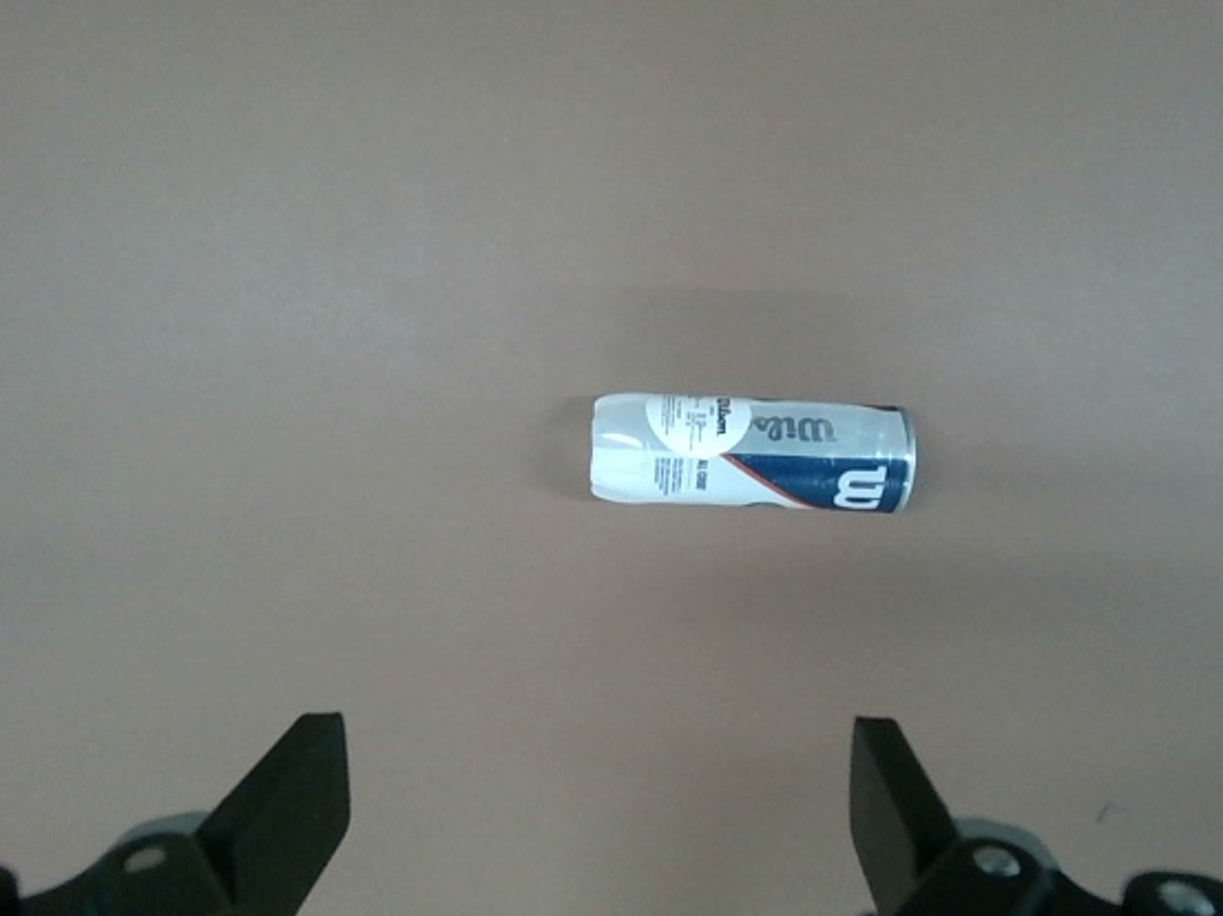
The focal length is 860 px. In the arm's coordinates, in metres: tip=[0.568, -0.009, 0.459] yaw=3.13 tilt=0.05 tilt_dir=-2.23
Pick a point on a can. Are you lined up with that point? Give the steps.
Can: pixel (662, 445)
Where the gripper would land: (620, 499)
Gap right in the picture ≈ 0.029 m
Gap up in the picture ≈ 0.042 m
Picture right, in the arm's axes = (cos(yaw), sin(yaw)) = (cos(3.13), sin(3.13)) = (-1.000, 0.012)
Picture up, in the arm's axes = (-sin(yaw), cos(yaw)) = (-0.012, -1.000)
Move = gap right · picture right + gap up · picture up = 0.029 · (-1.000, 0.012) + 0.042 · (-0.012, -1.000) = (-0.030, -0.042) m
New position = tip + move = (0.568, -0.009) + (-0.030, -0.042) = (0.538, -0.051) m
Length of the move = √((-0.030)² + (-0.042)²) = 0.052 m
Lined up (within 0.02 m)? 0.052 ≥ 0.02, so no
